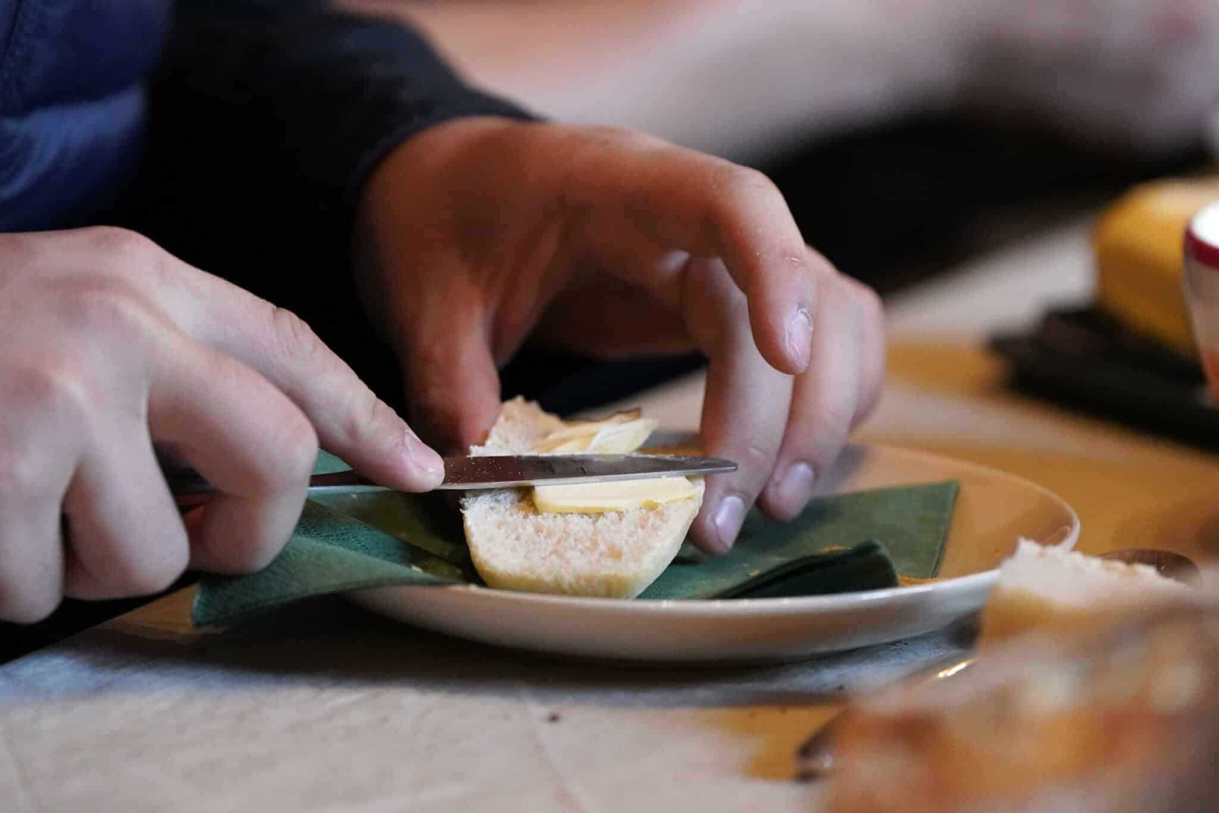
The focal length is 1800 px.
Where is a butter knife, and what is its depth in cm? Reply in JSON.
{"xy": [497, 474], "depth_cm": 45.5}
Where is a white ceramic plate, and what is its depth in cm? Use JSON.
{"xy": [765, 617], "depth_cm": 40.2}
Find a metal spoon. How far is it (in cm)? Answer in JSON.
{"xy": [822, 741], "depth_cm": 39.3}
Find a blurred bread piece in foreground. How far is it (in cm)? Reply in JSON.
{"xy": [1071, 592], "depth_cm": 38.2}
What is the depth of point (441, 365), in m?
0.54
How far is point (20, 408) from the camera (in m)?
0.38
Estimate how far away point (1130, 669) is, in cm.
31.4
